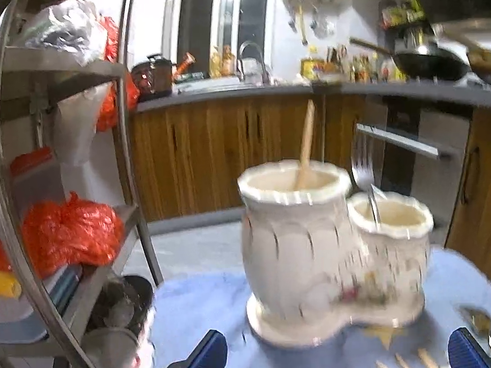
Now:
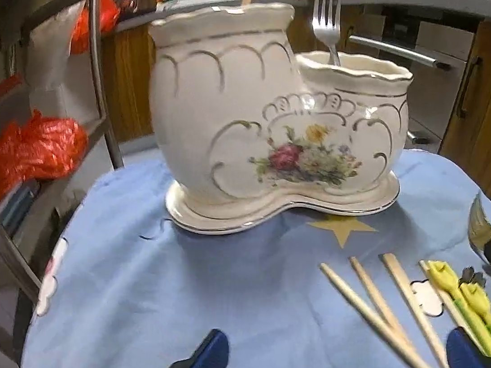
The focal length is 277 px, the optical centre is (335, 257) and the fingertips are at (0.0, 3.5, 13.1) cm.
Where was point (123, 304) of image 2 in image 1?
out of view
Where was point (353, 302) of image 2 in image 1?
out of view
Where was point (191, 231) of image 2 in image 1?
[275, 345]
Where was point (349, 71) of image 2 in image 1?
[392, 232]
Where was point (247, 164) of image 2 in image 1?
[325, 301]
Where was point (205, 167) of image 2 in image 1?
[296, 306]
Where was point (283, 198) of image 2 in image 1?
[343, 317]
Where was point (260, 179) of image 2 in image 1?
[331, 309]
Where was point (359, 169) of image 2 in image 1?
[399, 295]
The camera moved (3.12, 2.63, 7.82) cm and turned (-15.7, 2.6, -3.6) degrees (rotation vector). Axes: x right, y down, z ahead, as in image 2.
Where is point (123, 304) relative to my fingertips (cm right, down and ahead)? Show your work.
Same point in image 1: out of view, so can't triangulate
Estimated depth ≈ 13.3 cm
Right of the camera ≈ -13.1 cm
Down from the camera ≈ 3.0 cm
From the fingertips = (right, down, depth) - fingertips = (-13.1, 3.0, 13.3) - (0.0, 3.5, 13.1) = (-13.1, -0.5, 0.2) cm
Is that point where the fingertips would close? no
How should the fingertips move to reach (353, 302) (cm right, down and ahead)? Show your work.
Same point in image 1: out of view, so can't triangulate
Estimated depth ≈ 16.6 cm
Right of the camera = (x - centre x) * depth / focal length = (353 - 335) * 16.6 / 277 = 1.1 cm
Down from the camera = (y - centre y) * depth / focal length = (302 - 257) * 16.6 / 277 = 2.7 cm
From the fingertips = (right, down, depth) - fingertips = (1.1, 2.7, 16.6) - (0.0, 3.5, 13.1) = (1.1, -0.8, 3.5) cm
Is that point where the fingertips would close? no
